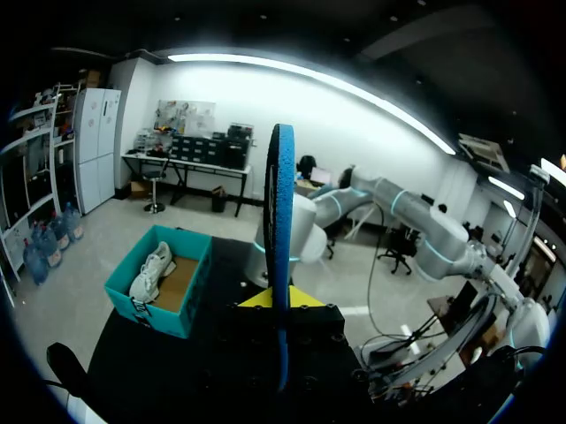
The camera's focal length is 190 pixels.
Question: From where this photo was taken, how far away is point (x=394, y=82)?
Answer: 2.148 m

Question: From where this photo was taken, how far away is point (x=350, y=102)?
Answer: 2.636 m

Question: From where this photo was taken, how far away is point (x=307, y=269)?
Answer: 2.134 m

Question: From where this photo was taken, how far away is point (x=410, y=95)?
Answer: 2.233 m

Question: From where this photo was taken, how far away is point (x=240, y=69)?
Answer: 2.316 m

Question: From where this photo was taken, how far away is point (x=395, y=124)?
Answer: 2.801 m

